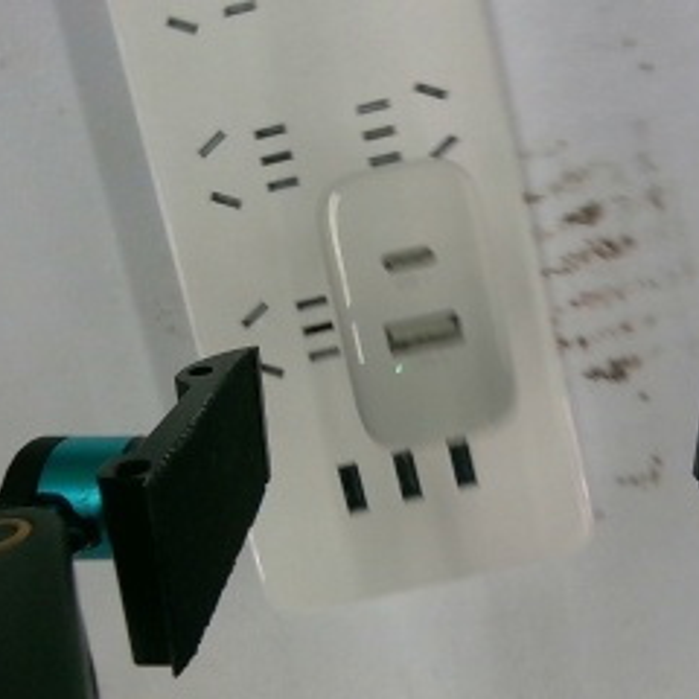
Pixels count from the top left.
Looking at the picture, what's the actual width of the white charger at column 417, row 304?
A: 19 mm
B: 39 mm
-> B
What is the distance between the camera and the white charger at column 417, row 304?
A: 154 mm
B: 80 mm
-> A
